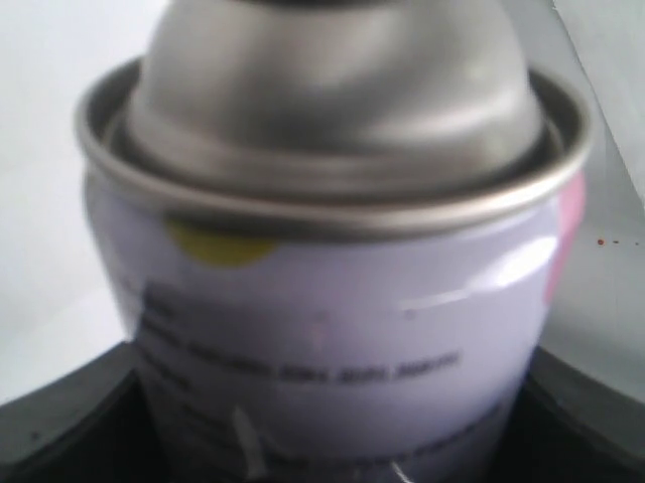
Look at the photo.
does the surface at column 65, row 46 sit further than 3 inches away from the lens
yes
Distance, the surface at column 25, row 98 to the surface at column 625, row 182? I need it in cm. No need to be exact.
Just about 74 centimeters.
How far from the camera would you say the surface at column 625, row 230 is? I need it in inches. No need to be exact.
About 29 inches.
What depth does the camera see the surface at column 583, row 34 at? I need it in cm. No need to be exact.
About 63 centimeters from the camera.
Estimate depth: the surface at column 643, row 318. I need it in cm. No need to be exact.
78 centimeters.
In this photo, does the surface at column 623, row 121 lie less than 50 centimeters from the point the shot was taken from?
no
